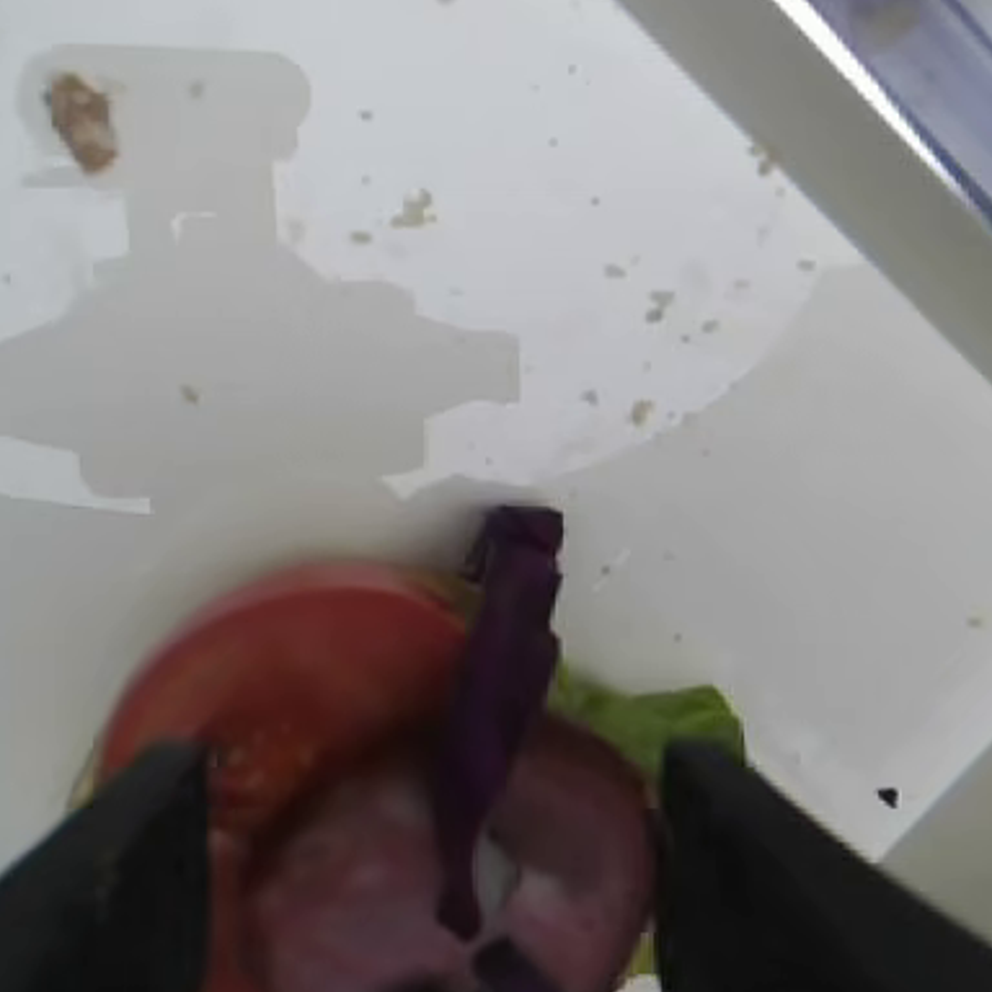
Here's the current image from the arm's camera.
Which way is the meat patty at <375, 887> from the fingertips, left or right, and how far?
left 0.8 centimeters
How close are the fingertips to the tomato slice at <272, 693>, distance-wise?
around 5.6 centimeters
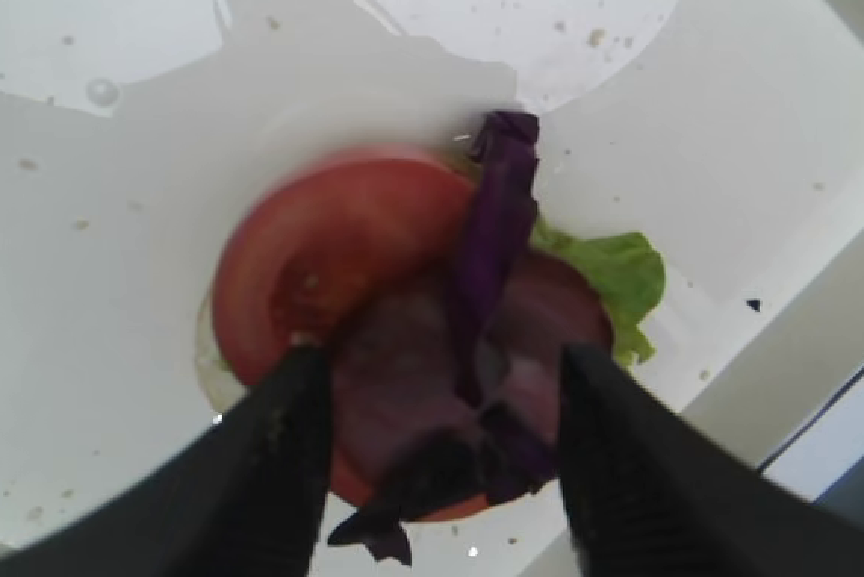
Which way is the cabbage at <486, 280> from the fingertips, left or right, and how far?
right 0.8 centimeters
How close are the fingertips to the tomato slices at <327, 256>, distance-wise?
around 3.9 centimeters
